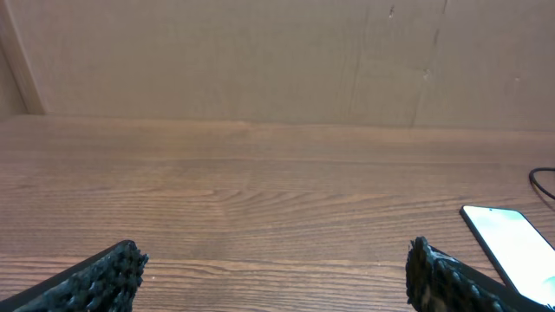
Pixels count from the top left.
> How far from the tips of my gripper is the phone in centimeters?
35.7 cm away.
